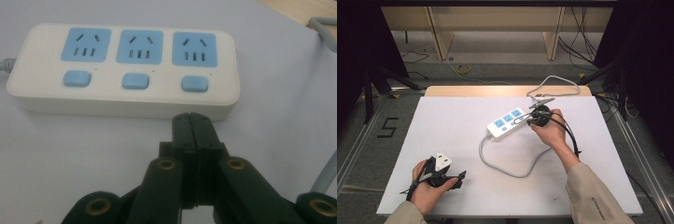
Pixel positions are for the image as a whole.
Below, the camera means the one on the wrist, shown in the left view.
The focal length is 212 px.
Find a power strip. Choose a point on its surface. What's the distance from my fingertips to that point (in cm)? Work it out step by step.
Where the fingertips would meet: at (187, 128), depth ≈ 11.2 cm
Power strip: at (125, 73), depth ≈ 15.4 cm
Ahead = object depth - fingertip depth = 15.4 - 11.2 = 4.2 cm
Right of the fingertips ≈ -4.1 cm
Down from the fingertips ≈ -3.8 cm
Total distance = √(ahead² + right² + down²) = √(4.2² + (-4.1)² + (-3.8)²) = 7.0 cm
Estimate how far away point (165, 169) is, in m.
0.07
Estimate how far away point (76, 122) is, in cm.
16.8
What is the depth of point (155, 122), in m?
0.17
